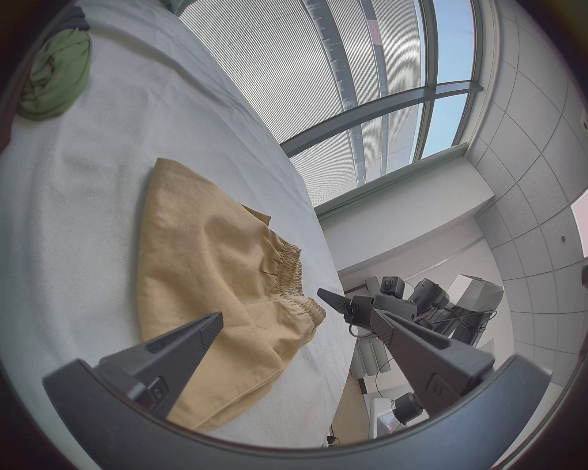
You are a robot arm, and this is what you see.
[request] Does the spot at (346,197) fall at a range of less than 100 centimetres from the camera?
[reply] no
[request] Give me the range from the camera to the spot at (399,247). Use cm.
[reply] 181.5 centimetres
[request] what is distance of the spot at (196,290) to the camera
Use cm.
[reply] 11.3 centimetres
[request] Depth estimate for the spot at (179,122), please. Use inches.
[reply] 7.4 inches
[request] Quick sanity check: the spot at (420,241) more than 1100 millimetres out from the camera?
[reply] yes
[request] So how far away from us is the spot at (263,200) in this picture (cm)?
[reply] 40.0 centimetres
